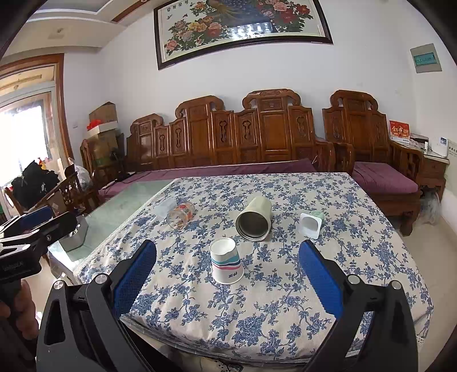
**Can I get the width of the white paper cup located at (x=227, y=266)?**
Approximately 0.059 m.

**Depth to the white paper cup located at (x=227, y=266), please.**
Approximately 0.327 m.

